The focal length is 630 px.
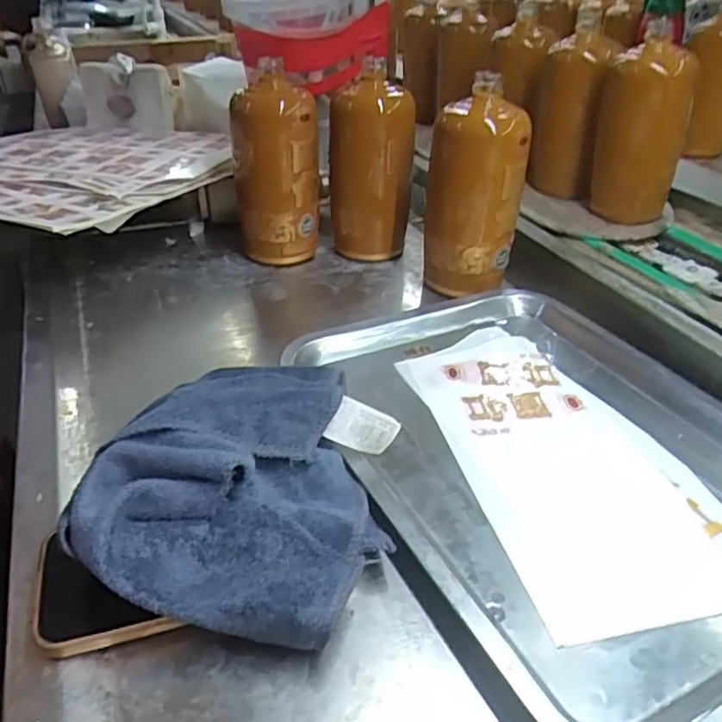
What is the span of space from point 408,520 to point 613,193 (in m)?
0.533

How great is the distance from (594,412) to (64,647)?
1.189 feet

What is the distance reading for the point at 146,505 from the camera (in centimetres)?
29.5

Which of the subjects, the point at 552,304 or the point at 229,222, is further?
the point at 229,222

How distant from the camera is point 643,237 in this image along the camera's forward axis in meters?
0.689

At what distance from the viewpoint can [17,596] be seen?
0.313 m

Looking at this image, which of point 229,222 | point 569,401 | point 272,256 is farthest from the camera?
point 229,222

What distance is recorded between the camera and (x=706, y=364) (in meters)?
0.461

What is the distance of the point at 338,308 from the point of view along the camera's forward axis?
0.582 m

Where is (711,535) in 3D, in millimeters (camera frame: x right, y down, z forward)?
(204, 102, 366)

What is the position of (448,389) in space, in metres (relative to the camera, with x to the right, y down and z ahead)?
(0.066, 0.021, 0.473)

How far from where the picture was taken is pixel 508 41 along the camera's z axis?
2.734ft

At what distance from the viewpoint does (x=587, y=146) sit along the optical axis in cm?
74.6

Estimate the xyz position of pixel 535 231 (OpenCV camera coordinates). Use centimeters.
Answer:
(17.9, -13.3, 64.6)

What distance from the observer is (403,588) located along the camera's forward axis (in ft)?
1.069

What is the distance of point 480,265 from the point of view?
1.923 feet

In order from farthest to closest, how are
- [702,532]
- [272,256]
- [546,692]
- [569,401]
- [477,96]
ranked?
[272,256] → [477,96] → [569,401] → [702,532] → [546,692]

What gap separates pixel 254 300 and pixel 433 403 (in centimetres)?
22.6

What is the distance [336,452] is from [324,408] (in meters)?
0.032

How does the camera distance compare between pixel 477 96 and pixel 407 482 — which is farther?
pixel 477 96

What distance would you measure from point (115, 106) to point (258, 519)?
0.736m

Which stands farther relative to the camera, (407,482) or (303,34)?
(303,34)

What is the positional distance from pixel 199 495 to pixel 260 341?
255 mm
